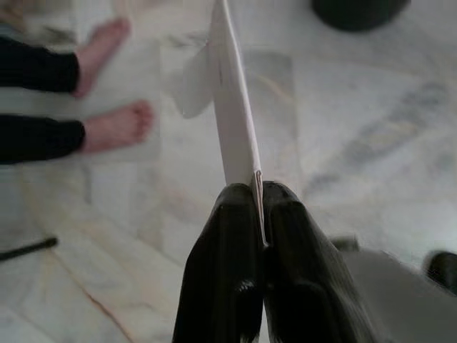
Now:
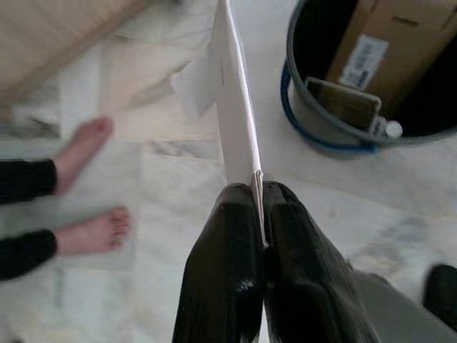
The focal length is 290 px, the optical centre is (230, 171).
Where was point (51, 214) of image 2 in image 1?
[73, 118]
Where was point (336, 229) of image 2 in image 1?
[357, 100]
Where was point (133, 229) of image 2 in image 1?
[156, 121]
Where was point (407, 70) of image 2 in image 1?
out of view
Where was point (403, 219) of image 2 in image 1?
[423, 85]
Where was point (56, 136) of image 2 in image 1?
[72, 42]
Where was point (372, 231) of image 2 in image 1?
[392, 98]
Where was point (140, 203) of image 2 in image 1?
[162, 95]
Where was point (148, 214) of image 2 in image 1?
[170, 105]
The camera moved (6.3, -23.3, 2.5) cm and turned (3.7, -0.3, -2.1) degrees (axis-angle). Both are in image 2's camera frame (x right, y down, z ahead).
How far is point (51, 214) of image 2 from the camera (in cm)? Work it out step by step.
Match in image 1: (73, 118)
Lens distortion: small
Corrected for the turn = (73, 118) rotated by (-3.7, 0.3, 2.1) degrees = (78, 132)
Disparity in y = 132 - 214 = -82 px
Pixels from centre = 132 - 171 = -39 px
Depth = (focal length * move down - pixels from centre * move ahead) / disparity = (290 * (-23.3) - (-39) * 2.5) / (-82) = (-6757 - (-97.5)) / (-82) = -6659.5 / (-82) = 81.2 cm
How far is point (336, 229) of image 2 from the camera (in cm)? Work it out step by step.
Match in image 1: (357, 100)
Lens distortion: small
Corrected for the turn = (357, 100) rotated by (-3.7, 0.3, 2.1) degrees = (359, 124)
Disparity in y = 124 - 229 = -105 px
Pixels from centre = 124 - 171 = -47 px
Depth = (focal length * move down - pixels from centre * move ahead) / disparity = (290 * (-23.3) - (-47) * 2.5) / (-105) = (-6757 - (-117.5)) / (-105) = -6639.5 / (-105) = 63.2 cm
